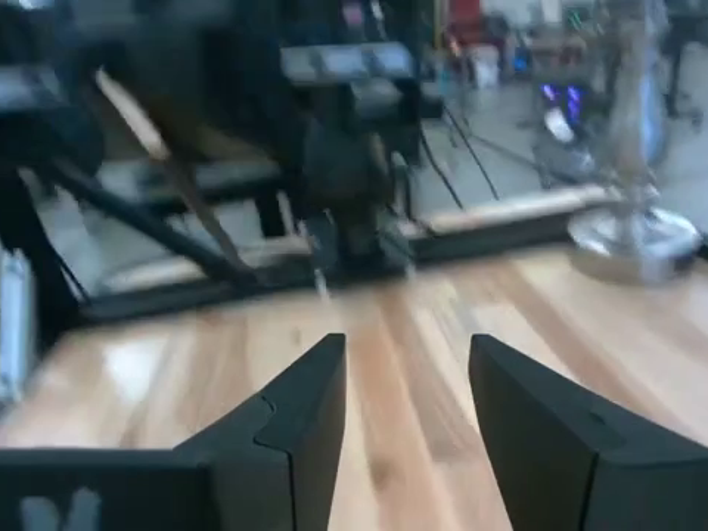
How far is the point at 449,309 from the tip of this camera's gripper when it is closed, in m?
0.393

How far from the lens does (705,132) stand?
380.2cm

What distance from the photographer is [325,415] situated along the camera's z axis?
7.6 cm

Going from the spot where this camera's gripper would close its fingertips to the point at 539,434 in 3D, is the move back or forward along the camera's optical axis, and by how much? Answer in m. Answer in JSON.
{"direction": "back", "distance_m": 0.037}

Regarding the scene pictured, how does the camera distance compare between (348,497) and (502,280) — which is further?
(502,280)

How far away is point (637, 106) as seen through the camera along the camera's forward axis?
1.476 feet

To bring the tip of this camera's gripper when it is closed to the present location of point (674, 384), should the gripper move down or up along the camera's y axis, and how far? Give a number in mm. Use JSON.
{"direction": "down", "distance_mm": 70}

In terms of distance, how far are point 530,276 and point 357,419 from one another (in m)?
0.273

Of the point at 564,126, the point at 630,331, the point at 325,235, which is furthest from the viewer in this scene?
the point at 564,126

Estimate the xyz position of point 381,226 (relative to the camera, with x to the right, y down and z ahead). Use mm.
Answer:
(33, -47, 577)

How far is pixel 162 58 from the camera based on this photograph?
16.7cm

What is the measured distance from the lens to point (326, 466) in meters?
0.080

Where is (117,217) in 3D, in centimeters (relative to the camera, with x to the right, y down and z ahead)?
(-25.1, -5.1, 51.1)

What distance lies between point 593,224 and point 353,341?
310mm

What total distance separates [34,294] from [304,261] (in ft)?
0.976

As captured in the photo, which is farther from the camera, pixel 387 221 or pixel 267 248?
pixel 267 248

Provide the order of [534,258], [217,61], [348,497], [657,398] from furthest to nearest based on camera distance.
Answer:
[534,258] > [657,398] > [348,497] > [217,61]

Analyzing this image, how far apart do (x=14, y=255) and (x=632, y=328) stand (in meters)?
0.619

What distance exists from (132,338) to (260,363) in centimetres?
17.5

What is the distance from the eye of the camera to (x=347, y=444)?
34.6 cm

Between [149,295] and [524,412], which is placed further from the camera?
[149,295]

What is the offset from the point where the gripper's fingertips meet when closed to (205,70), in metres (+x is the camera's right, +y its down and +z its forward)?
(-0.066, -0.089, 0.064)

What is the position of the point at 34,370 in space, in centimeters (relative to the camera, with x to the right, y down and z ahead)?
(-32.8, 10.8, 49.3)

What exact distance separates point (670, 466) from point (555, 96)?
382.1 cm

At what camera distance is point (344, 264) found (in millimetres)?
576

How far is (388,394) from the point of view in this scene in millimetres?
388

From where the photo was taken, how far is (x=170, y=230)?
531 mm
